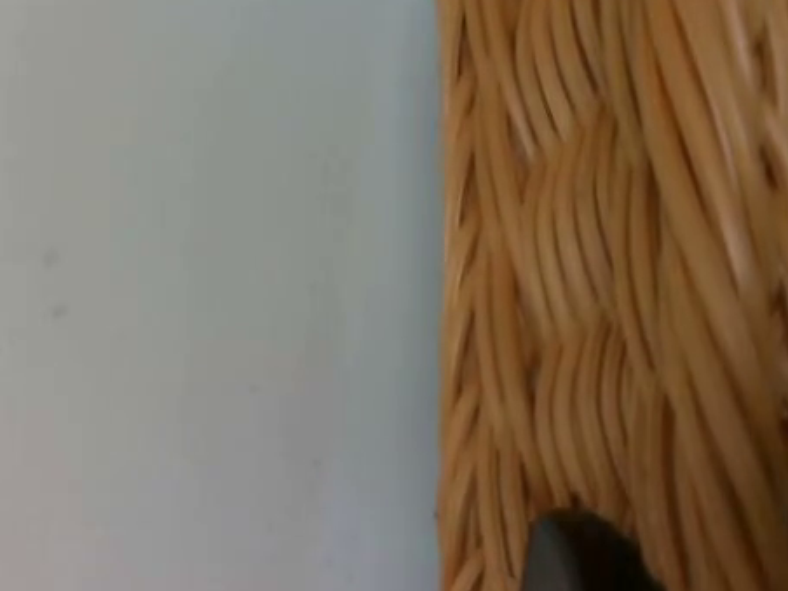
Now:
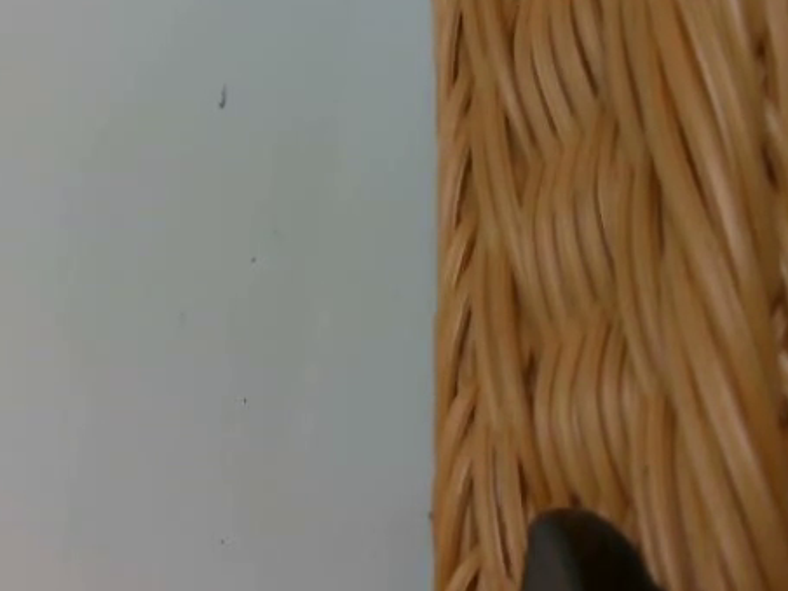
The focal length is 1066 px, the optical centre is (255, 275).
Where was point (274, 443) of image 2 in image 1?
out of view
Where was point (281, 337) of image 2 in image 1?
out of view
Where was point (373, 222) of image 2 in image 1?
out of view
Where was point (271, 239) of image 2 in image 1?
out of view
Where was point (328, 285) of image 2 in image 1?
out of view
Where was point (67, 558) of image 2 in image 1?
out of view
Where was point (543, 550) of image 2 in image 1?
on the gripper
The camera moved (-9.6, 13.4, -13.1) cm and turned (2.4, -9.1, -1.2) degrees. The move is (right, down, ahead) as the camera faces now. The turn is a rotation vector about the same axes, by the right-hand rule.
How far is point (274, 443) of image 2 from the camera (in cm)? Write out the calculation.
Same point in image 1: out of view, so can't triangulate
Depth by eye ~ 28.2 cm
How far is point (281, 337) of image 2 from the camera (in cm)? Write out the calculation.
Same point in image 1: out of view, so can't triangulate
Depth by eye ~ 28.7 cm
